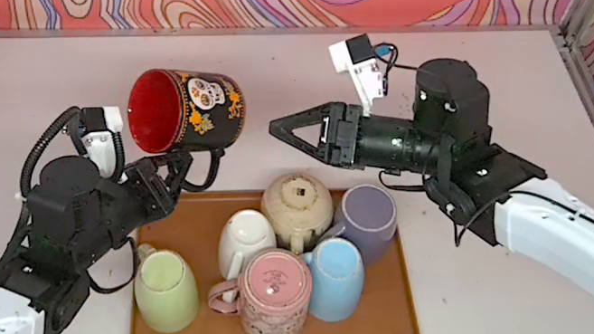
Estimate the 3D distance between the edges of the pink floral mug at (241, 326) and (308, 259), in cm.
11.5
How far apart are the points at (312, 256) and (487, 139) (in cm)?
29.0
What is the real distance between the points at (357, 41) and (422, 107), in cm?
12.2
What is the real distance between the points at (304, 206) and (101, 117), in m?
0.314
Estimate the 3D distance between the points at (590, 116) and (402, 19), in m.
0.364
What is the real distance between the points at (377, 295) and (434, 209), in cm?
17.1
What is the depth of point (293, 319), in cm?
80.4
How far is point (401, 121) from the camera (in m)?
0.700
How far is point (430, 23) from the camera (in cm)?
127.0
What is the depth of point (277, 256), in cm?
82.0
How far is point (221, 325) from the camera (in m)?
0.888
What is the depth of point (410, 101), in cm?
113.2
